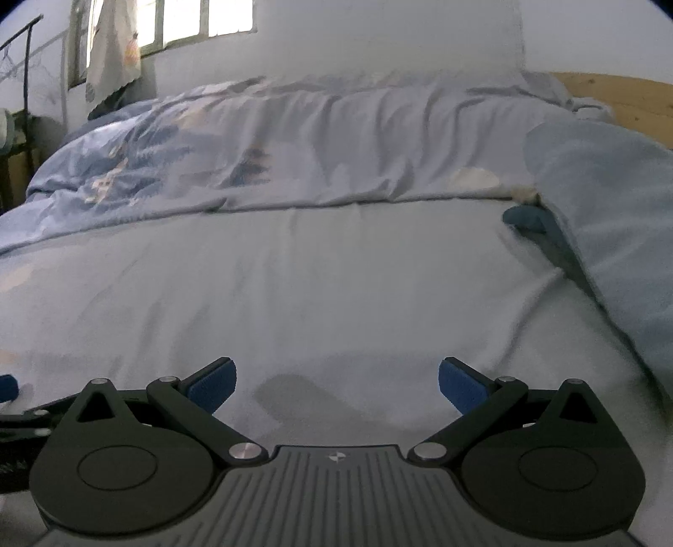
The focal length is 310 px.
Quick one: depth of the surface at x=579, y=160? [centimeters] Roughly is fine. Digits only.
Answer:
18
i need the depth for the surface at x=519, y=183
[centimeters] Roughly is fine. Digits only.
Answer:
52
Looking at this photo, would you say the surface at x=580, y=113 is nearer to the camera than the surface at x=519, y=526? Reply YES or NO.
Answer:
NO
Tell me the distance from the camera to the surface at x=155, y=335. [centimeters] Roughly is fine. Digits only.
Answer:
20
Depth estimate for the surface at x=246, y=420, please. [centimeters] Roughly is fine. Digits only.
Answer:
15
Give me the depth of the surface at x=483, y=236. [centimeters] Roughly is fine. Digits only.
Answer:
34
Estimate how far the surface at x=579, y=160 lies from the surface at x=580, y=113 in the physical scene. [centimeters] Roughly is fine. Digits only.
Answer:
65
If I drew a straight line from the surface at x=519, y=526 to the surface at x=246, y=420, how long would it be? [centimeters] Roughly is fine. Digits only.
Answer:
14
